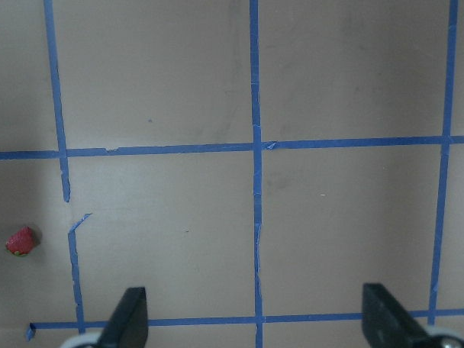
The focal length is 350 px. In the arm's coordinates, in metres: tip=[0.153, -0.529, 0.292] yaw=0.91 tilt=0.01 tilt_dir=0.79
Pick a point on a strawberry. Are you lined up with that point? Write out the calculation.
Strawberry: pixel (20, 244)
Spot straight below the gripper: (235, 187)
Offset right in the image ≈ -0.268 m
Offset up in the image ≈ -0.060 m
Image right, in the arm's axes = (cos(yaw), sin(yaw)) = (cos(0.91), sin(0.91)) = (0.614, 0.790)
Image up, in the arm's axes = (-sin(yaw), cos(yaw)) = (-0.790, 0.614)
Move = offset right × image right + offset up × image up = -0.268 × (0.614, 0.790) + (-0.060) × (-0.790, 0.614) = (-0.117, -0.249) m
New position = tip + move = (0.153, -0.529) + (-0.117, -0.249) = (0.036, -0.778) m
Length of the move = √((-0.117)² + (-0.249)²) = 0.275 m
Lined up (within 0.02 m)? 0.275 ≥ 0.02, so no
